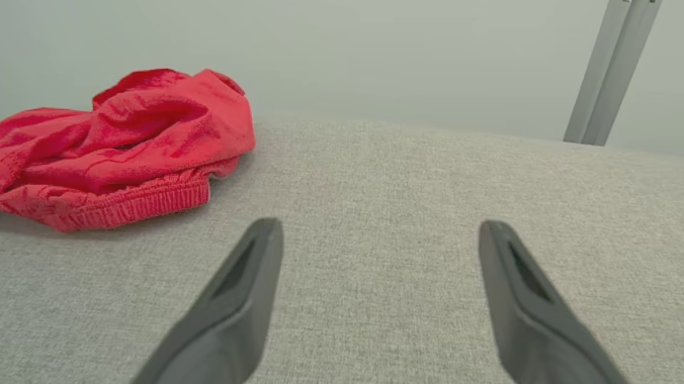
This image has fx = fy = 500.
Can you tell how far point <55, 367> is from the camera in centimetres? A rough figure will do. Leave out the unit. 22
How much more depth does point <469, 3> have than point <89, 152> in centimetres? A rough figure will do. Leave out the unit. 38
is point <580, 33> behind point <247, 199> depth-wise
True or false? true
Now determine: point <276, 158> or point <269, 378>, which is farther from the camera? point <276, 158>
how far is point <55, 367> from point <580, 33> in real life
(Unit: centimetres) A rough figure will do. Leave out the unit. 74
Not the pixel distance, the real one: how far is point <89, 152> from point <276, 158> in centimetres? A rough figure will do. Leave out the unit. 13
